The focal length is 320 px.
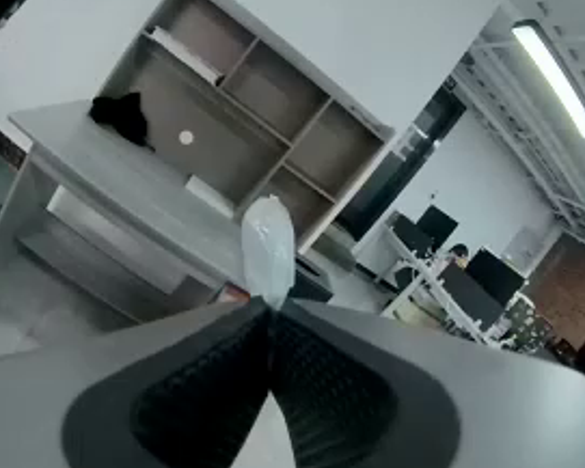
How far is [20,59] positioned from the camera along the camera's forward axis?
826 mm

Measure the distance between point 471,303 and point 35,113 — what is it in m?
3.208

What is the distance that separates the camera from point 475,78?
3.265m

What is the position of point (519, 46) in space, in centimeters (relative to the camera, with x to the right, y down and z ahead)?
(201.3, -149.3, 218.1)

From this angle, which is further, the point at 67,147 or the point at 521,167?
the point at 521,167

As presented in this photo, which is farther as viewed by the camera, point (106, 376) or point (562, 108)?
point (562, 108)

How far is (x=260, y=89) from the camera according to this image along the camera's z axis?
1.028 metres

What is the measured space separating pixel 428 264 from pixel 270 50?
3140 mm

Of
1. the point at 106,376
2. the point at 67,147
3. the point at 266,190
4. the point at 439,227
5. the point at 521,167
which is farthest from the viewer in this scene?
the point at 521,167

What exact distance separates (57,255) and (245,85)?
34.53 inches

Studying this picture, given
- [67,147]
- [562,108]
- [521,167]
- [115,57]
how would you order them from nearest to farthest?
[67,147], [115,57], [562,108], [521,167]

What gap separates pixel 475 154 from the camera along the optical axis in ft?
13.572

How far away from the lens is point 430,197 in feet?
14.250

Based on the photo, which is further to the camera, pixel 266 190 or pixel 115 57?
pixel 266 190

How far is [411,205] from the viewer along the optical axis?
171.77 inches

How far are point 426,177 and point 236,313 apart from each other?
4.547 m

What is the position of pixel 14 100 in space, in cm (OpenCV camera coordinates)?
(-103.7, -43.4, 89.2)

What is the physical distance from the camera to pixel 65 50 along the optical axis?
849mm

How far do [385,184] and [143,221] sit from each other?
3.929m

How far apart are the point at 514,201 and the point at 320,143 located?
479.1 centimetres

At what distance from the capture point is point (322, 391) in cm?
9.4

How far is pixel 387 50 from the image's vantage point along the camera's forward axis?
1023mm

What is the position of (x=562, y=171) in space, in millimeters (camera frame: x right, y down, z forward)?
(3451, -598, 3473)
